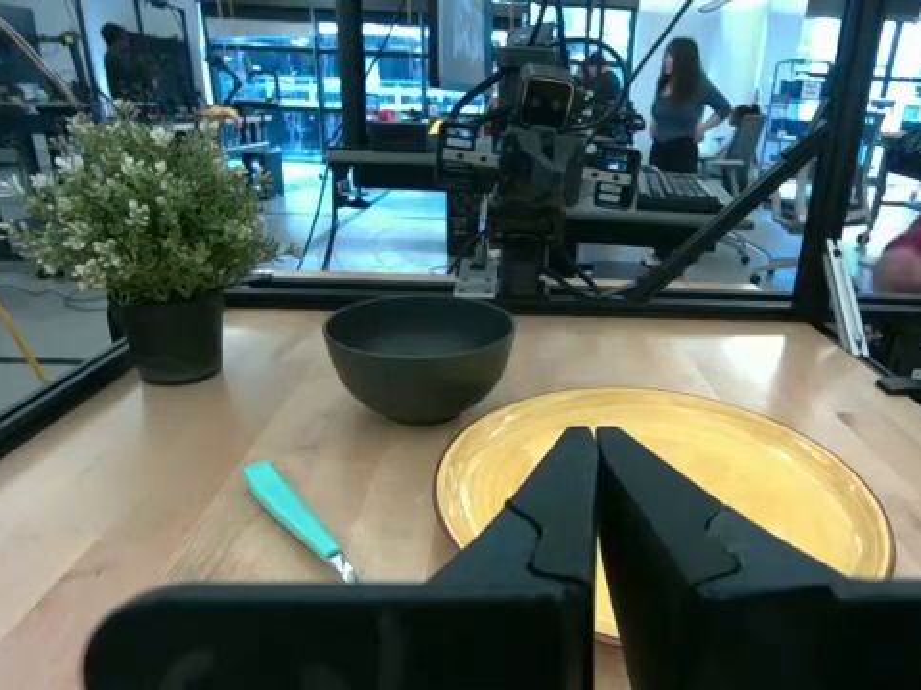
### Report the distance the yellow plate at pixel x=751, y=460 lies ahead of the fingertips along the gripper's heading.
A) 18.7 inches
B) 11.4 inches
B)

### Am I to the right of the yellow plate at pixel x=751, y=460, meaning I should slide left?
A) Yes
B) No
B)

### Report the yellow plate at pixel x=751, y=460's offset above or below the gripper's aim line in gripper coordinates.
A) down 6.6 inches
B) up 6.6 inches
A)

